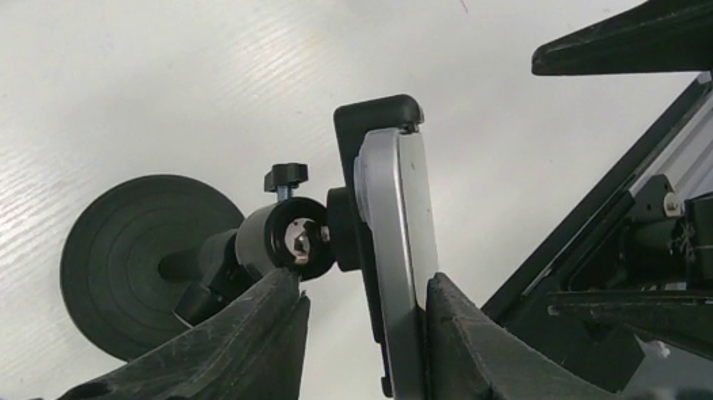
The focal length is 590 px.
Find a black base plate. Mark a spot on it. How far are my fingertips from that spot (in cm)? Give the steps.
Where the fingertips would meet: pixel (363, 280), depth ~ 14.9 cm
Black base plate: pixel (152, 218), depth ~ 34.7 cm
Ahead = object depth - fingertip depth = 34.7 - 14.9 = 19.8 cm
Right of the fingertips ~ -13.1 cm
Down from the fingertips ~ -1.4 cm
Straight-line distance = sqrt(ahead**2 + right**2 + down**2) = sqrt(19.8**2 + (-13.1)**2 + (-1.4)**2) = 23.8 cm
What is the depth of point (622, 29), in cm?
20.7
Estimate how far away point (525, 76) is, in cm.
54.0
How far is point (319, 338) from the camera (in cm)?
40.4
